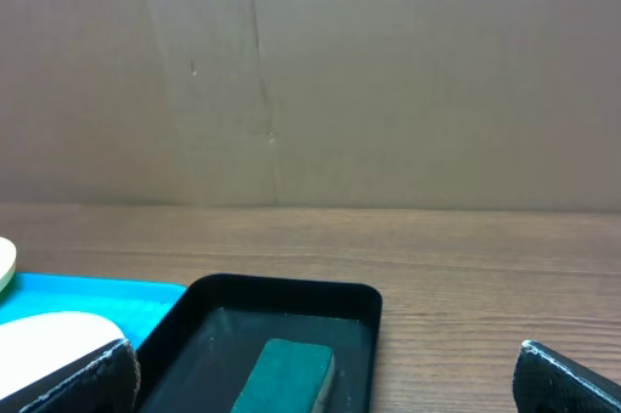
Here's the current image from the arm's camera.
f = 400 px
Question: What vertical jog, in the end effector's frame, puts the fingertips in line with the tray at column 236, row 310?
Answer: 0.183 m down

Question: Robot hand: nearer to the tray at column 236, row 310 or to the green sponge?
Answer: the green sponge

